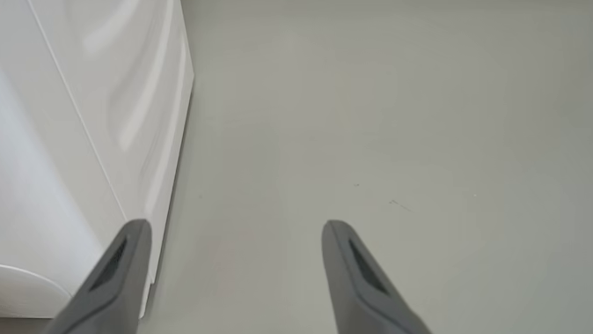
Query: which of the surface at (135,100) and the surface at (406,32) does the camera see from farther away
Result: the surface at (406,32)
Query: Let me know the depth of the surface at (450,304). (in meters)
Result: 0.494 m
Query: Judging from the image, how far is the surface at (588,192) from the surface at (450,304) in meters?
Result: 0.266 m
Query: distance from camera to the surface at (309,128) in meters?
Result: 0.706 m
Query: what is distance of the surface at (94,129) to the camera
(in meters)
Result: 0.331 m
